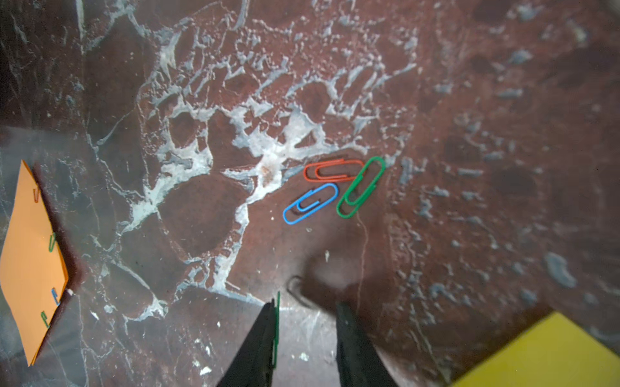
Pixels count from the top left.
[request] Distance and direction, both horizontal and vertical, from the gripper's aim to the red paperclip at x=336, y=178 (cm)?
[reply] right: 1.3 cm and up: 5.0 cm
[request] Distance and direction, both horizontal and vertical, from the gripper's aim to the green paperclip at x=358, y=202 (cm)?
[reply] right: 2.2 cm and up: 4.4 cm
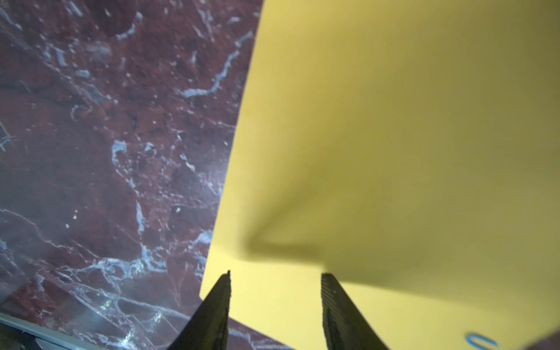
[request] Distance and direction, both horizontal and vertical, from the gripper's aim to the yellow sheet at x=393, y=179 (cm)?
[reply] right: 4.5 cm and up: 5.2 cm
